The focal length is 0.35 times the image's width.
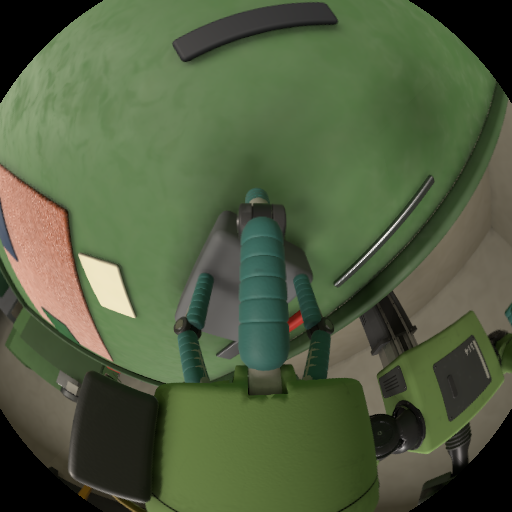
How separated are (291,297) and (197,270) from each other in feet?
0.299

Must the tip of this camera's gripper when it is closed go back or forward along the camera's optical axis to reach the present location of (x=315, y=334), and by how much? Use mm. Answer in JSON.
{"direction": "back", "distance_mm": 25}

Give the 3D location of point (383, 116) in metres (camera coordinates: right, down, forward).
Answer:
(0.120, -0.131, 0.101)

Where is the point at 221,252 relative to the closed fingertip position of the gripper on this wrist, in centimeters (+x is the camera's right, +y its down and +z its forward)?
(-2.5, -0.7, 0.2)

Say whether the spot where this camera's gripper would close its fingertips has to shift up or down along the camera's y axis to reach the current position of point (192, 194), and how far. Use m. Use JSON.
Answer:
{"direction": "up", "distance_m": 0.062}

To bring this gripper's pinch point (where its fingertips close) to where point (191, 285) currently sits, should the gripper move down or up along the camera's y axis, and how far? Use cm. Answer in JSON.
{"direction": "down", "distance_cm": 2.3}

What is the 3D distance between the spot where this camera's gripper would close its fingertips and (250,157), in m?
0.087

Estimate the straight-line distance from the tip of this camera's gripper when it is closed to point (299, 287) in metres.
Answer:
0.041

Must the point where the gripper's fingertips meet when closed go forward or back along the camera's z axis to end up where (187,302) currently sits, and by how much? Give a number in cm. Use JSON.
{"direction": "forward", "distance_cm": 4.1}

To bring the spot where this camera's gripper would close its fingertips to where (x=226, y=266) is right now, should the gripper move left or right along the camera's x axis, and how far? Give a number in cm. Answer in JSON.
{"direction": "left", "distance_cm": 2.3}

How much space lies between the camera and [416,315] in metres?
2.115

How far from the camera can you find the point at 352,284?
0.236 metres

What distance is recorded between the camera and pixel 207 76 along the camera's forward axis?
0.088m

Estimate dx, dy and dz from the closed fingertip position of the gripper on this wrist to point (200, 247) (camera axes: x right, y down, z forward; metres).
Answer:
(-0.060, -0.014, 0.059)

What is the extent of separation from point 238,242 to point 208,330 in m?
0.136

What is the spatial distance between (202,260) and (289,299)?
9.0 centimetres

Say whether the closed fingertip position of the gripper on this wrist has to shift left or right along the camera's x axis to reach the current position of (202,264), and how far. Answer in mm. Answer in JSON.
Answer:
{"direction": "left", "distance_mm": 43}

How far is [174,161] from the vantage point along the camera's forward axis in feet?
0.435

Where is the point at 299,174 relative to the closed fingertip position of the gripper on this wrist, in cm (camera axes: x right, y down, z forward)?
(3.9, -7.7, 1.3)

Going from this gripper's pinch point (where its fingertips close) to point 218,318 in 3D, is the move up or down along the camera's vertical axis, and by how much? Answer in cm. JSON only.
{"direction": "down", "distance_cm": 6.5}
